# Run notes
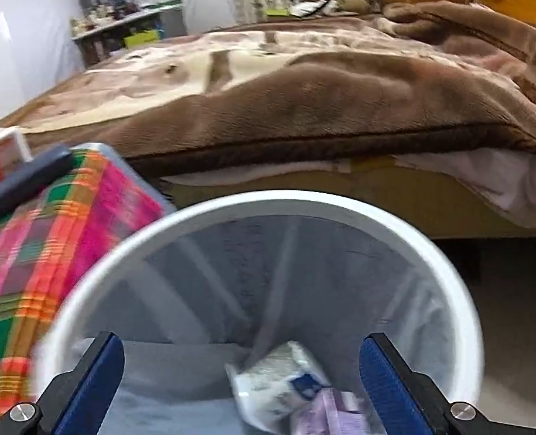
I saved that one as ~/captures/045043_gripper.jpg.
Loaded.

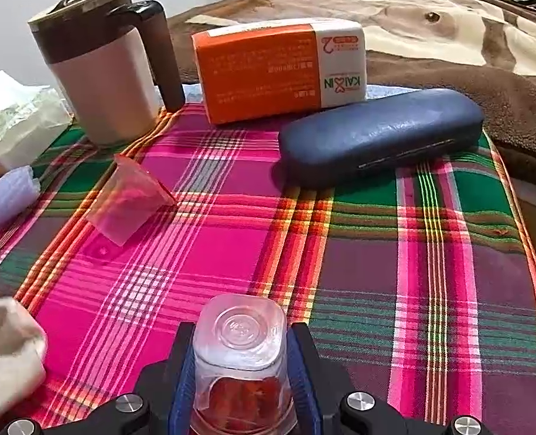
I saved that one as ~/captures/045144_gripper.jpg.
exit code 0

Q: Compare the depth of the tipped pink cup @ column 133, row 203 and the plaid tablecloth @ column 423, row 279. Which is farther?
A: the tipped pink cup
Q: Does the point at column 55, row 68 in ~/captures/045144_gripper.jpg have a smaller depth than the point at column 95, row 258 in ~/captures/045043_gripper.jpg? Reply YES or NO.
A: YES
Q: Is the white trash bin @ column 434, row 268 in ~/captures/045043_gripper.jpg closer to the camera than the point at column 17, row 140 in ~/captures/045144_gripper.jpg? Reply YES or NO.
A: YES
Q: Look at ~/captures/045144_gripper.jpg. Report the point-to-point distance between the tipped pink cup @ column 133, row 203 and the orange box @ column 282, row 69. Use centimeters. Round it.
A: roughly 14 cm
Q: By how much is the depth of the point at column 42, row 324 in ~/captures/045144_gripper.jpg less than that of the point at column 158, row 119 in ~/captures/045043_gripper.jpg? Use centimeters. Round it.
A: 45 cm
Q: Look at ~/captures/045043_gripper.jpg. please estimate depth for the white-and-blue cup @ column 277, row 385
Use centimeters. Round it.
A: roughly 25 cm
